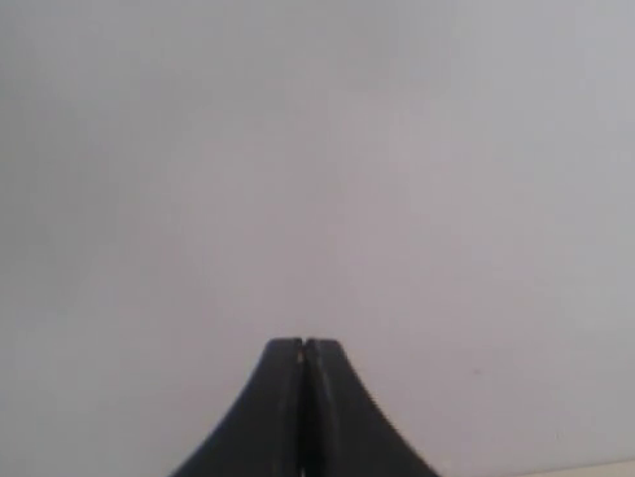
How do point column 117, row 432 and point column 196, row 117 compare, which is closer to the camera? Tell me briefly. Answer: Point column 196, row 117 is closer.
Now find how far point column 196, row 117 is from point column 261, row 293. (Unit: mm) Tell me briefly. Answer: I get 194 millimeters.
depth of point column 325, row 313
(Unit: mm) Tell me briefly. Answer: It's roughly 676 millimeters from the lens.
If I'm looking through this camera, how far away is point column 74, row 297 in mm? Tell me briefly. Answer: The depth is 665 millimeters.
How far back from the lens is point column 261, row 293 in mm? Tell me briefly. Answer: Roughly 668 millimeters.
